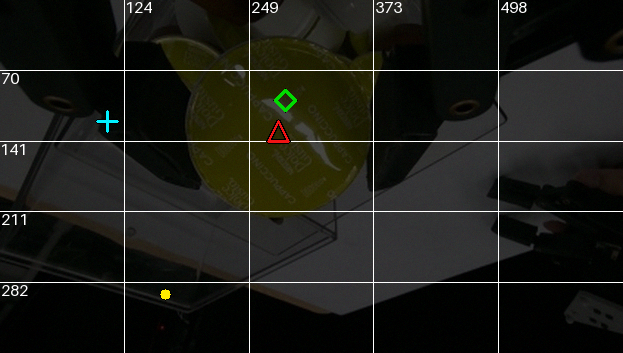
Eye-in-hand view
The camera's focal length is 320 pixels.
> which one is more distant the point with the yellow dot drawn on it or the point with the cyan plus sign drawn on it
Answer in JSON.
{"result": "point with the yellow dot drawn on it"}
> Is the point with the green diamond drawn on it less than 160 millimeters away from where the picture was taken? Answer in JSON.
{"result": true}
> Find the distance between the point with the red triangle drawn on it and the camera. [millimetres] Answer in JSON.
{"result_mm": 84}
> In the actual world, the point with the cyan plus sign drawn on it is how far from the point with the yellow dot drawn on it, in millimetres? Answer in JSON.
{"result_mm": 261}
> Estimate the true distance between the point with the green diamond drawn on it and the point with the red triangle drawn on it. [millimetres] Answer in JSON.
{"result_mm": 8}
